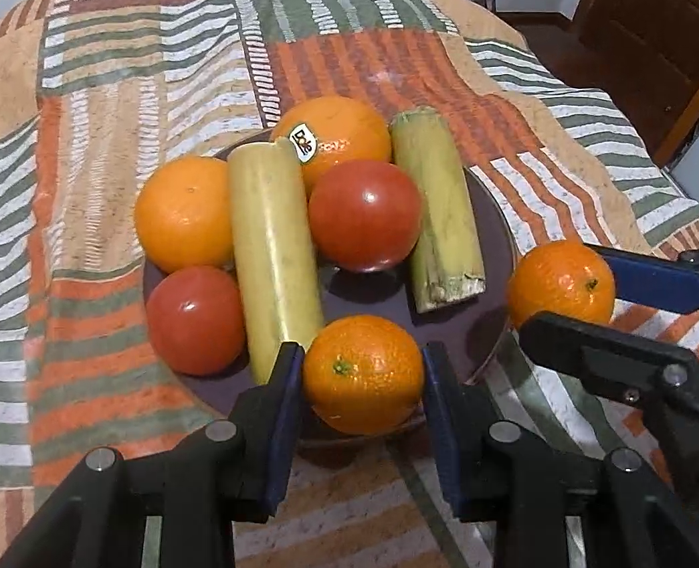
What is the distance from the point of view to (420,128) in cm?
20.3

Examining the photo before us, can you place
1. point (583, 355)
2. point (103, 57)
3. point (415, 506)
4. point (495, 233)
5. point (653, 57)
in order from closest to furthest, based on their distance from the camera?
point (583, 355) → point (415, 506) → point (495, 233) → point (103, 57) → point (653, 57)

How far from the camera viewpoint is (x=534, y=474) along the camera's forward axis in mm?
65

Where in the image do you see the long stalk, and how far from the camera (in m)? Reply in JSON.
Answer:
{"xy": [275, 246], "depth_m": 0.157}

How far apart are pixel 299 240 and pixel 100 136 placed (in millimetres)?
219

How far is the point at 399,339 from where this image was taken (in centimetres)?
11.0

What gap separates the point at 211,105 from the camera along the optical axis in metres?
0.26

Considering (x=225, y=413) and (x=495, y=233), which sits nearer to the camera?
(x=225, y=413)

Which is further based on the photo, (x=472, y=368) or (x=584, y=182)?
(x=584, y=182)

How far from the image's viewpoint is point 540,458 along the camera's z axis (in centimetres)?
6.8

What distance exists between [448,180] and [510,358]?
92 millimetres

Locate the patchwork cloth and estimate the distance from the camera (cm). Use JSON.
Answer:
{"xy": [97, 98], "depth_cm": 27.1}

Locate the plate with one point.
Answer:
[491,246]

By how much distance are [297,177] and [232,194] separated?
2.8 cm

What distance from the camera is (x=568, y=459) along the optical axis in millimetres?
70

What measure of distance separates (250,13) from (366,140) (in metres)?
0.23

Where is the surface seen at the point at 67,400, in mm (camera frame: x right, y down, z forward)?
(-139, 61, 164)

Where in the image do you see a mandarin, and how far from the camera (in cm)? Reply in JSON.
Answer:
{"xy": [362, 372], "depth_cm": 10.3}

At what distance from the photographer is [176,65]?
296mm

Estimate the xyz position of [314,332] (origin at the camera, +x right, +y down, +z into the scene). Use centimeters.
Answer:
(-1.3, 1.9, 15.6)

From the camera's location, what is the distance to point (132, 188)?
9.54 inches
